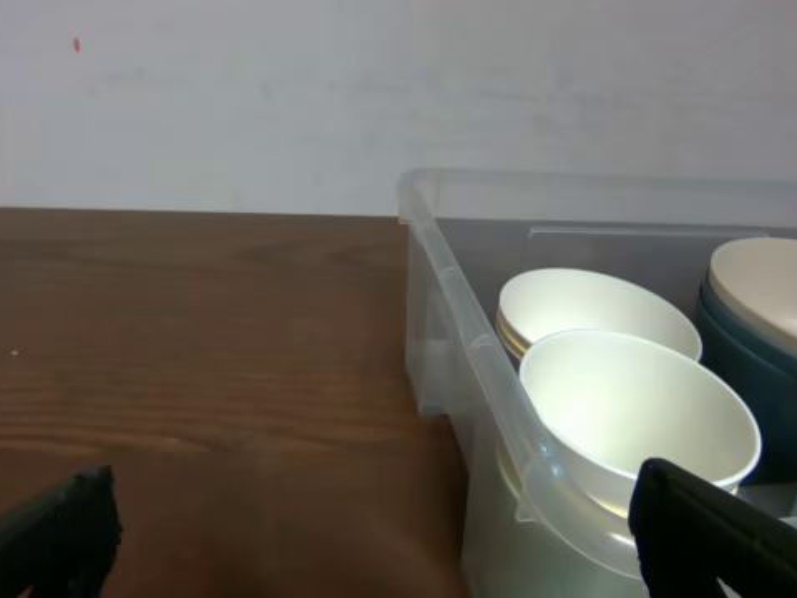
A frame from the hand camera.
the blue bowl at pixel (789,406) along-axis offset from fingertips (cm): 16.7
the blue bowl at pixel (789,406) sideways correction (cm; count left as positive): -23.4
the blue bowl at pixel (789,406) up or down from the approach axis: down
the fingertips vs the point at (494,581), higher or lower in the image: higher
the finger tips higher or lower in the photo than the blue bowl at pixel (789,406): lower
